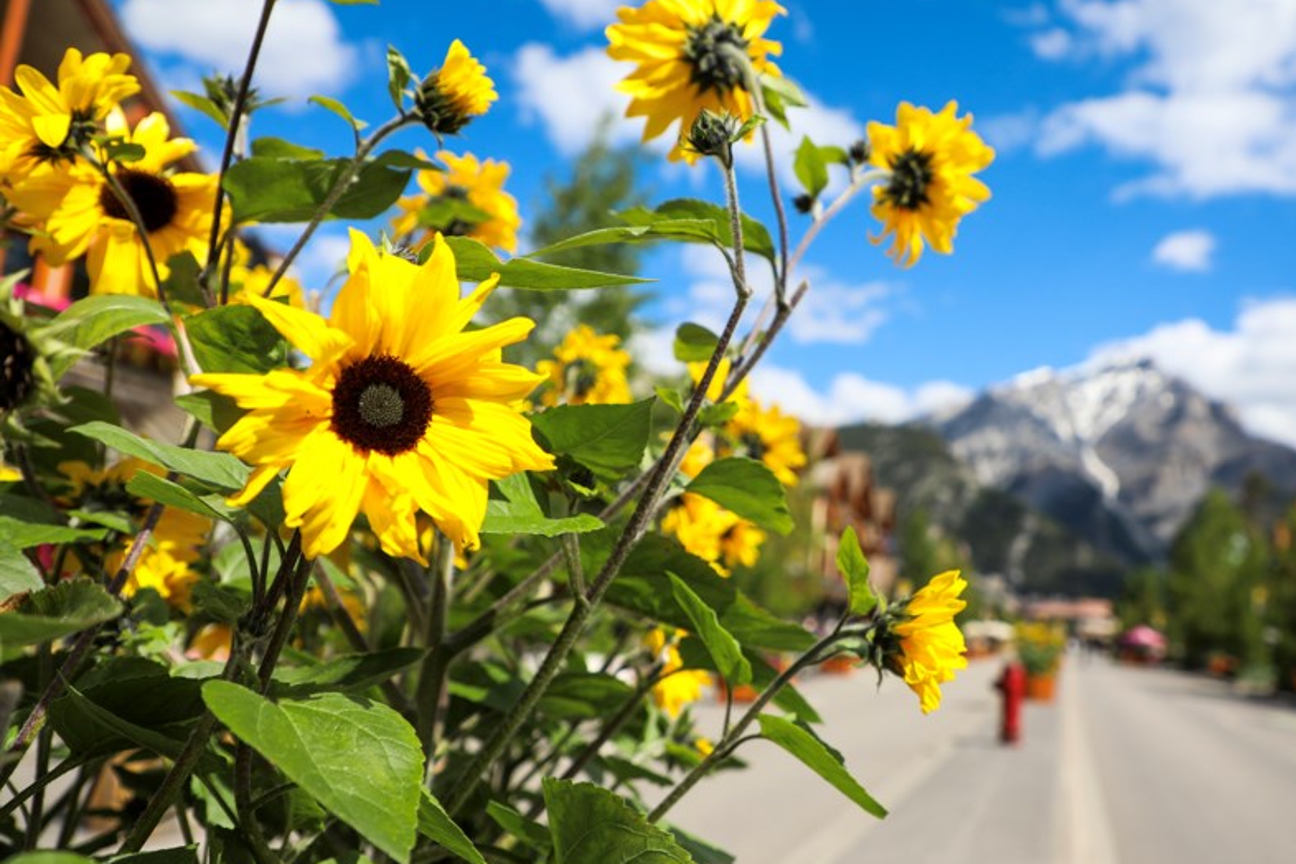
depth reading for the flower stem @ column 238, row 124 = 63.4 cm
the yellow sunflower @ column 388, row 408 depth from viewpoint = 50.7 cm
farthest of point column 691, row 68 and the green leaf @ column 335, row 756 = point column 691, row 68
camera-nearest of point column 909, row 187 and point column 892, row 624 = point column 892, row 624
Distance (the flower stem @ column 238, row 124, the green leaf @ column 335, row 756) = 32.2 cm
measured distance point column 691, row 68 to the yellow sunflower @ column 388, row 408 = 30.4 cm
